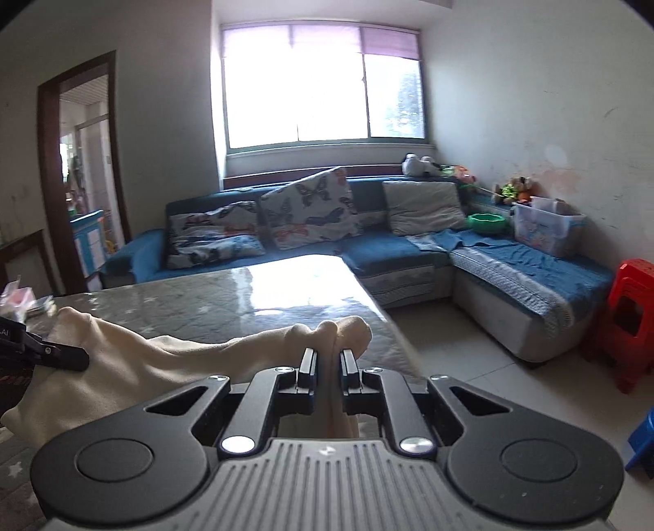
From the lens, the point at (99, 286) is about 2.45 m away.
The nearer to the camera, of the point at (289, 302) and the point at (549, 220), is the point at (289, 302).
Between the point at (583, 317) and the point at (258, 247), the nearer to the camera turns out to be the point at (583, 317).
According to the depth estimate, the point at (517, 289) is 1.15 m from the camera.
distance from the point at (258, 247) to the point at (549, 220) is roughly 1.71 m
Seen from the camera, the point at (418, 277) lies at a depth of 1.62 m.
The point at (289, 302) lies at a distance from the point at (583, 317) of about 1.27 m.
